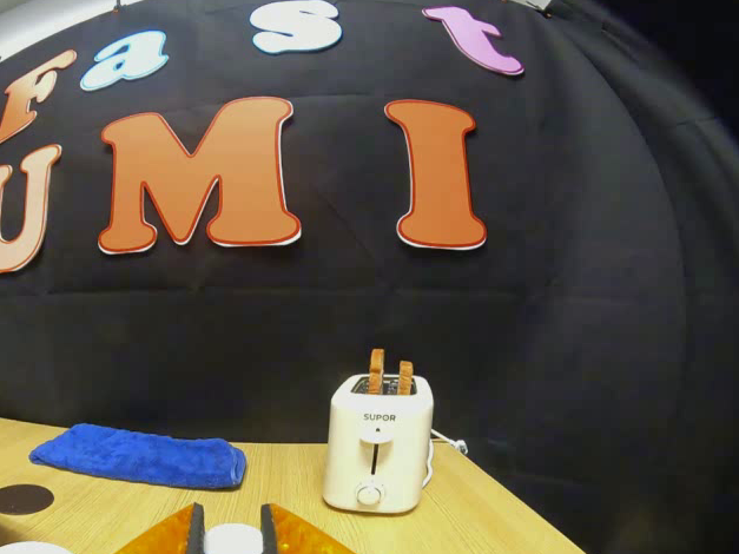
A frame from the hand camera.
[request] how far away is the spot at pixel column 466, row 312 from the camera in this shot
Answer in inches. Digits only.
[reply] 22.3
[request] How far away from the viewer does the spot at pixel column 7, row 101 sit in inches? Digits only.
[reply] 23.0
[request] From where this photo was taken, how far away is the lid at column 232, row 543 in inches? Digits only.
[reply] 3.5
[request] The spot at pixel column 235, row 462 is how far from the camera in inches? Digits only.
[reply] 17.5
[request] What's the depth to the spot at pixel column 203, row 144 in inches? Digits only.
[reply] 22.2
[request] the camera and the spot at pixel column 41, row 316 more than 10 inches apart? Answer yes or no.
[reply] Yes.
